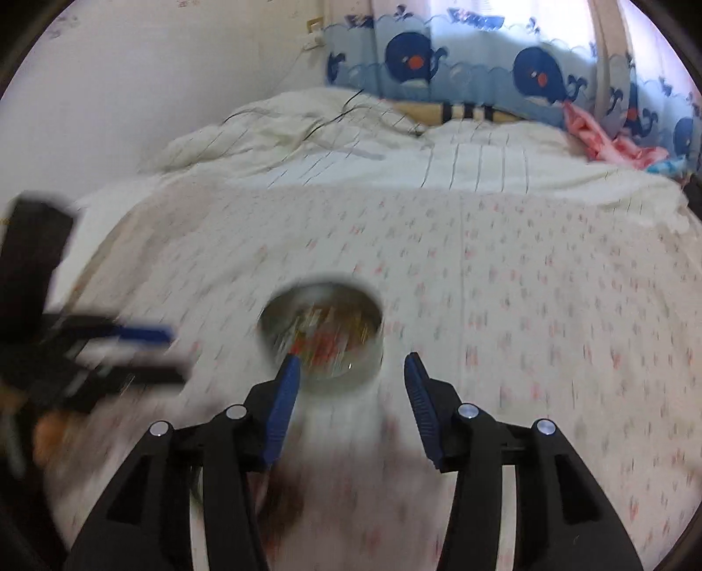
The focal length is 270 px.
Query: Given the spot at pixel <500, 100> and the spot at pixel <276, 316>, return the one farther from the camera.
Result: The spot at pixel <500, 100>
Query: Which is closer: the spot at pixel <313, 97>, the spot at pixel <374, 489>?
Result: The spot at pixel <374, 489>
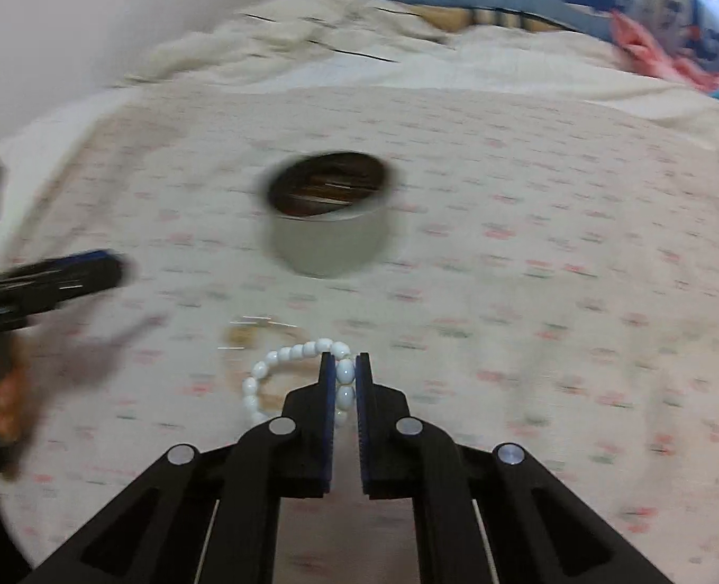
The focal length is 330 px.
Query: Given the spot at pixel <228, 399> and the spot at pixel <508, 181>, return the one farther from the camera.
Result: The spot at pixel <508, 181>
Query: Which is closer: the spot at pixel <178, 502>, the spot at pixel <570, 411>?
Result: The spot at pixel <178, 502>
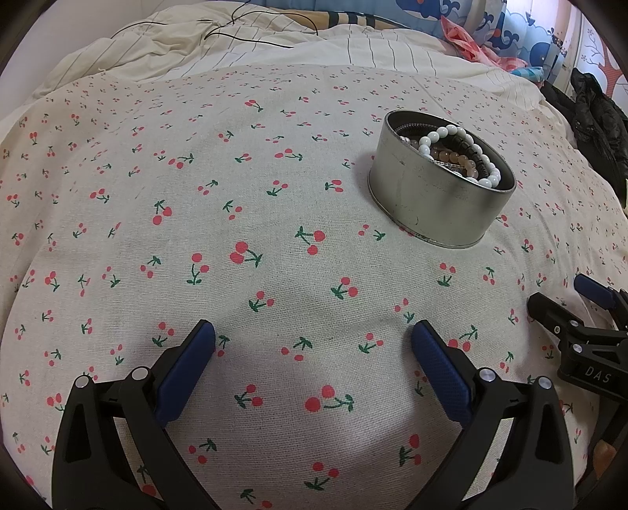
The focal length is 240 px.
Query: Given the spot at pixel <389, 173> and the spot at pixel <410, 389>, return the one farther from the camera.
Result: The spot at pixel <389, 173>
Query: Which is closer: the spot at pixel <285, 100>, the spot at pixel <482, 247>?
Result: The spot at pixel <482, 247>
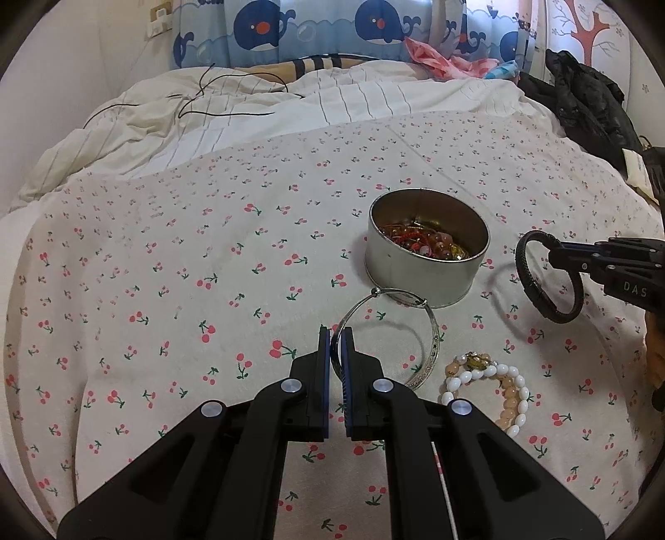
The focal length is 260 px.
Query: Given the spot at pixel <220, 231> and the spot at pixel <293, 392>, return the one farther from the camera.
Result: The spot at pixel <220, 231>
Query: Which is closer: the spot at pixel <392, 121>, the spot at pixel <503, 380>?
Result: The spot at pixel <503, 380>
